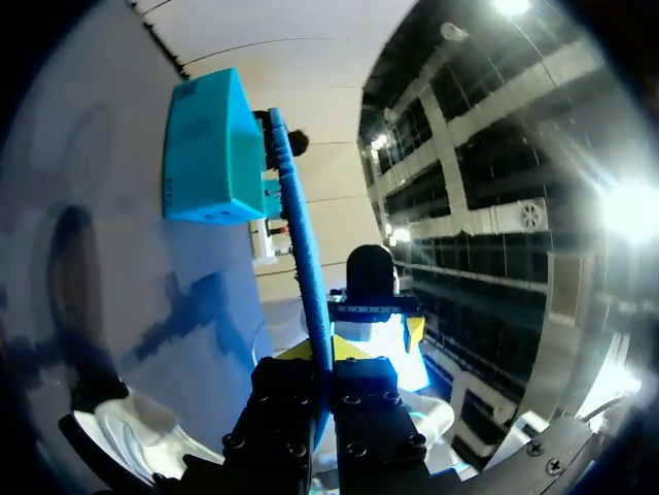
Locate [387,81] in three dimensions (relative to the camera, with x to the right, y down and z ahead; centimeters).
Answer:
(165.2, -469.6, 446.9)

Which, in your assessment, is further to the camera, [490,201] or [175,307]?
[490,201]

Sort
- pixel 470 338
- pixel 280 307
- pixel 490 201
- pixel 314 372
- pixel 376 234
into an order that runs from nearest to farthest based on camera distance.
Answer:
pixel 314 372 → pixel 280 307 → pixel 376 234 → pixel 490 201 → pixel 470 338

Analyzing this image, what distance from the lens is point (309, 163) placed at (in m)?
2.58

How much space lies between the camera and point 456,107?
3217mm

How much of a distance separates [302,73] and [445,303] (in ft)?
19.47

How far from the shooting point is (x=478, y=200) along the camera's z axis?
140.37 inches

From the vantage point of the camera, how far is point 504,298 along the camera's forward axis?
3341 mm

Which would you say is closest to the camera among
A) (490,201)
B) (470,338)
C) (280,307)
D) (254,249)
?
(254,249)

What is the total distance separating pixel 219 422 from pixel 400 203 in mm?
6471

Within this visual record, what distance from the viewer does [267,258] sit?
180.2cm

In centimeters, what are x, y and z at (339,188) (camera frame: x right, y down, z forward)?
(14.1, -78.4, 257.0)

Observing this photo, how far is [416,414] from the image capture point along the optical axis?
1.348 ft

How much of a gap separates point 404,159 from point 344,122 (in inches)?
141.16

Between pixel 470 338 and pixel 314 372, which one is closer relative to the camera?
pixel 314 372

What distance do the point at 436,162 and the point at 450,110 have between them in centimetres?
132.9

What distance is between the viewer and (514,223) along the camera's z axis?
272.3 centimetres

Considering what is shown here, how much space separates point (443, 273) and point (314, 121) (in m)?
4.86

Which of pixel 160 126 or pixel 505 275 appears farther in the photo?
pixel 505 275

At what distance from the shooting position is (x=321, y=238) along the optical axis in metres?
2.41

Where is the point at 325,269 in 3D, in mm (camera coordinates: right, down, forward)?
(-19, 179, 2314)

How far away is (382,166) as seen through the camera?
629.0cm

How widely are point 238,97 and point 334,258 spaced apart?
2031 millimetres
